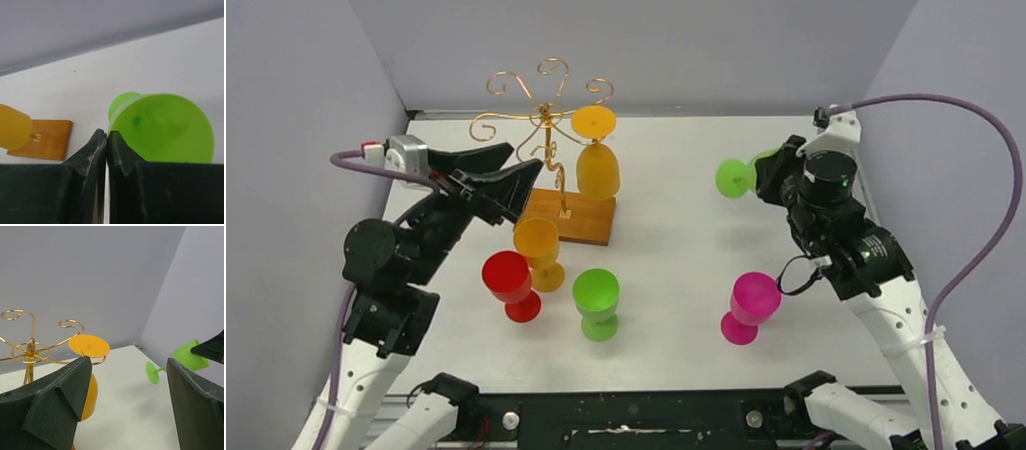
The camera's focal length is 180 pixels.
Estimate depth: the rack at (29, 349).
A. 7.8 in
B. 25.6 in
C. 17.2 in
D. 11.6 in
D
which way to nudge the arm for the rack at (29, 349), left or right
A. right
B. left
B
